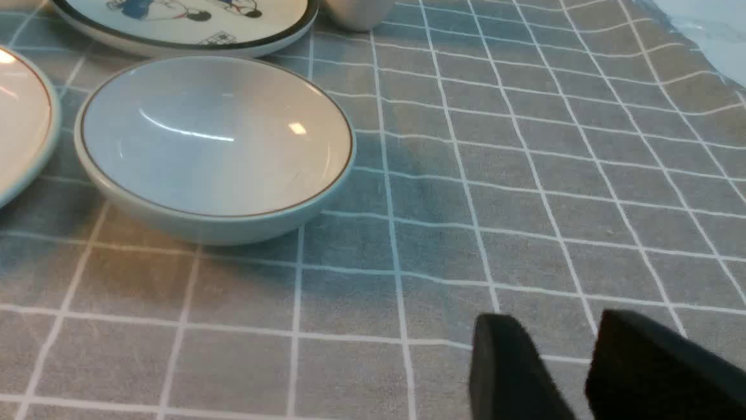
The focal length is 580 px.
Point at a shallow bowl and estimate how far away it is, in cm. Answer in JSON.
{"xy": [213, 142], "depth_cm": 32.5}
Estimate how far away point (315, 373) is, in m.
0.24
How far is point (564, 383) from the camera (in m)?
0.26
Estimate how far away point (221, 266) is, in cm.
27.6
